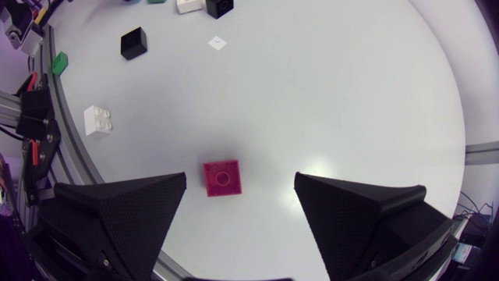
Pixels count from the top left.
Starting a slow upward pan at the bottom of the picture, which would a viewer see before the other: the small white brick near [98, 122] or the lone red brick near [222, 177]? the lone red brick
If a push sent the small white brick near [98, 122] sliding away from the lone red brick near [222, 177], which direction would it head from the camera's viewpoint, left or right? left
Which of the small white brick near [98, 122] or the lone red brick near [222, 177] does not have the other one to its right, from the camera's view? the lone red brick
